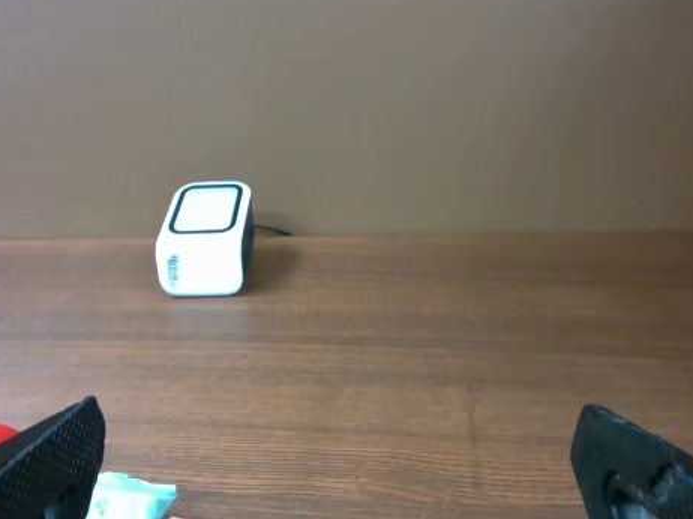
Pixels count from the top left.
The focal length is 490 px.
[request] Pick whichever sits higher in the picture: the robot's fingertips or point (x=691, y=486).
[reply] the robot's fingertips
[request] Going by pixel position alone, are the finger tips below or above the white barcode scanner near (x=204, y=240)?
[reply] below
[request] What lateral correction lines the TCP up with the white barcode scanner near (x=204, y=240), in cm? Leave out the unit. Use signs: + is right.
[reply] -13.9
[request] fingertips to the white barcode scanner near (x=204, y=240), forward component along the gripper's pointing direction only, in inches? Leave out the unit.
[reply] 14.9
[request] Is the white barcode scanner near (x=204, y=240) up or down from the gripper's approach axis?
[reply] down
